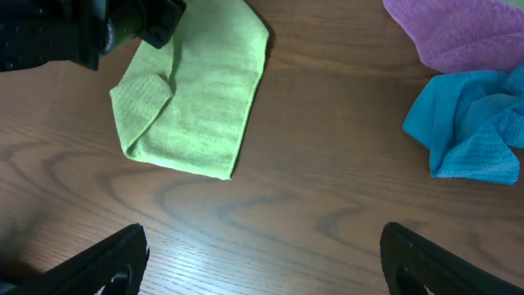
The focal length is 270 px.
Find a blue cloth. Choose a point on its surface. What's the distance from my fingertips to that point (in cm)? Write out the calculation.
Where the fingertips would meet: pixel (259, 243), depth ≈ 9.5 cm
Blue cloth: pixel (464, 120), depth ≈ 29.0 cm
Ahead = object depth − fingertip depth = 29.0 − 9.5 = 19.5 cm
Right of the fingertips ≈ 22.6 cm
Down from the fingertips ≈ -6.4 cm
Straight-line distance = √(ahead² + right² + down²) = √(19.5² + 22.6² + (-6.4)²) = 30.5 cm
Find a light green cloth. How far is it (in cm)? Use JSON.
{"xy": [182, 94], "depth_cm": 41.5}
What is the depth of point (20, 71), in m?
0.486
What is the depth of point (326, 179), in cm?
35.3
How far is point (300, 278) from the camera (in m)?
0.333
